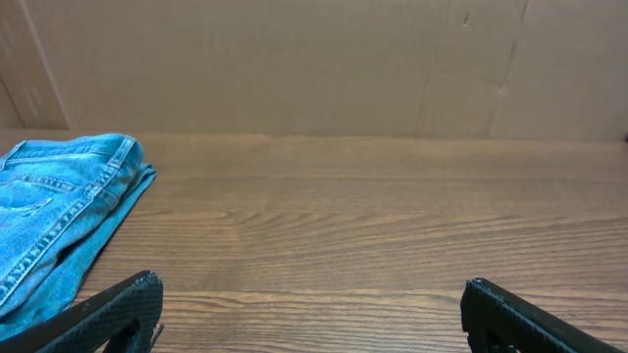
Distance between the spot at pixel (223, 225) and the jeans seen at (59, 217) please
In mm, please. It's about 157 mm.
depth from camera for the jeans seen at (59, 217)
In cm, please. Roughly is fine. Somewhere near 30 cm.
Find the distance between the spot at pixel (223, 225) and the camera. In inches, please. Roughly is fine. 15 in, roughly.
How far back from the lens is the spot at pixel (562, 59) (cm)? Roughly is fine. The camera is 57 cm from the spot at pixel (562, 59).
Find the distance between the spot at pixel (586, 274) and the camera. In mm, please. 330 mm or so.
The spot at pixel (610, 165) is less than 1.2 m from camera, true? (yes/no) Yes.
